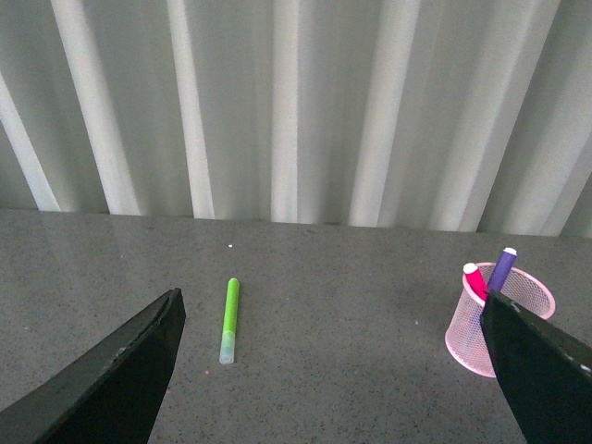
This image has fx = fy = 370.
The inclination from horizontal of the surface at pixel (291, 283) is 0°.
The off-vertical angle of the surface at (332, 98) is 2°.
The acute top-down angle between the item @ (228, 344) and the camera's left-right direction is 86°.
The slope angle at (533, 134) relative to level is 86°.
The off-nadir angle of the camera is 60°.
